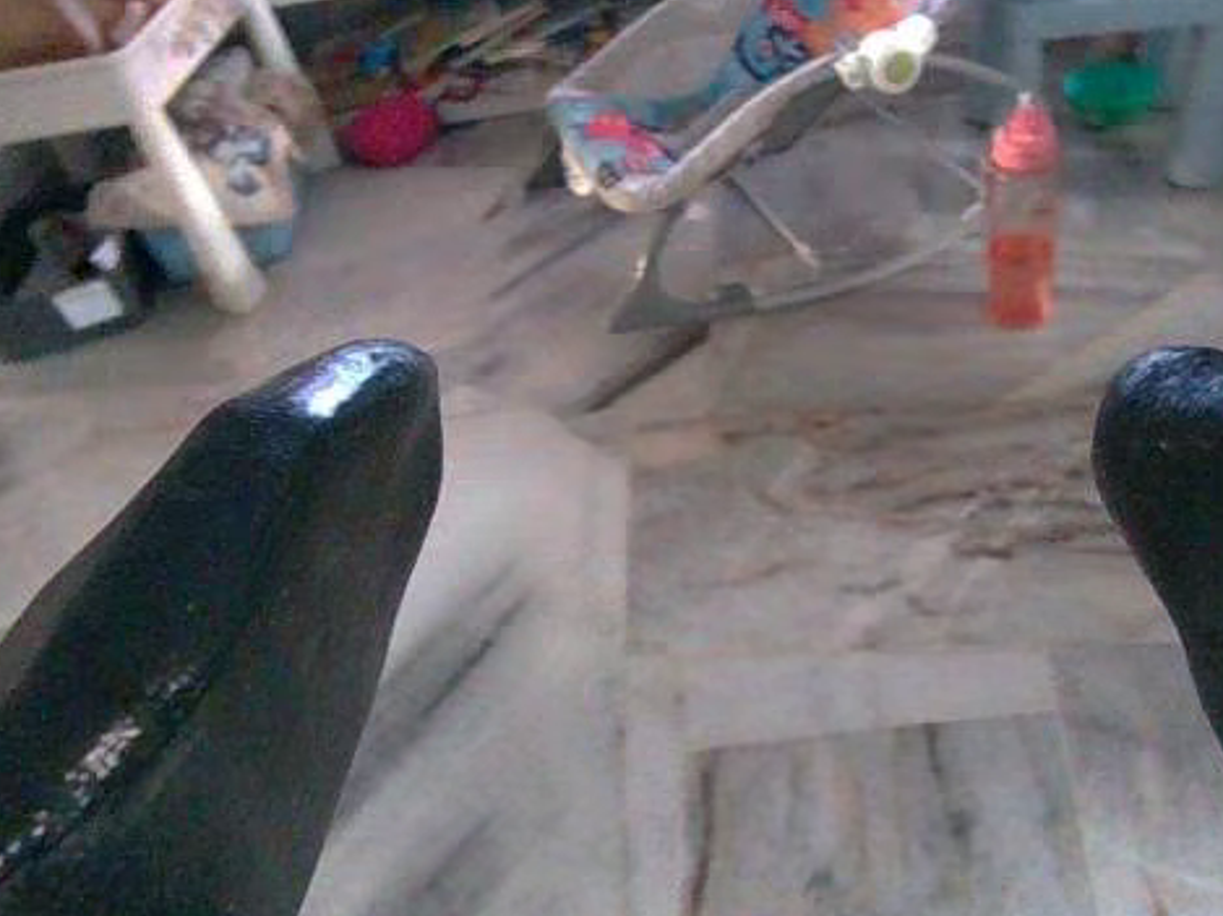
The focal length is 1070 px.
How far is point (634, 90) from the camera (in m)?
1.46
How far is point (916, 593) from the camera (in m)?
0.99
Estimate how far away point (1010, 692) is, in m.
0.90
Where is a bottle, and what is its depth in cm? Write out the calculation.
Location: (1020, 212)
Edge pixels: (984, 211), (1057, 211)
Size in the image = 1057 - 984 = 73 px
True size ~ 7.7 cm
Distance = focal length * true size / size in the image = 1070 * 7.7 / 73 = 112.9 cm
